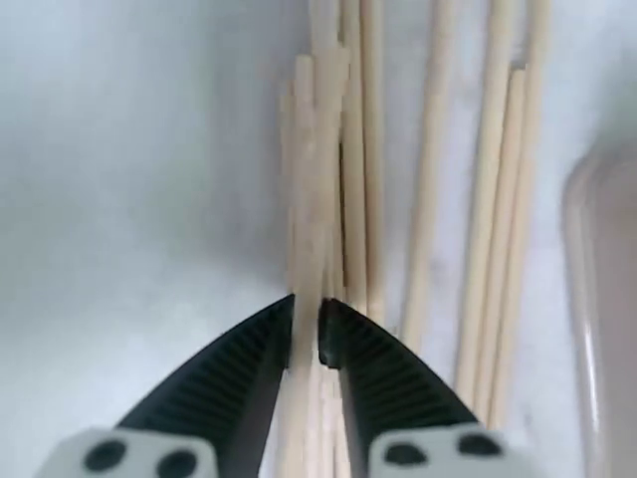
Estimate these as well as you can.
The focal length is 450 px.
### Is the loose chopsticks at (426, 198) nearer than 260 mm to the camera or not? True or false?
True.

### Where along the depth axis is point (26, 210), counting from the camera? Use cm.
12.5 cm.

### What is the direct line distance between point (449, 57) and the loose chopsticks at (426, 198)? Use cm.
4.1 cm.

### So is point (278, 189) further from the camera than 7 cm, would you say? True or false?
True.

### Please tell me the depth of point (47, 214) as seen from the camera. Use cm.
12.6 cm.

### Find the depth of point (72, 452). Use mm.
73 mm.

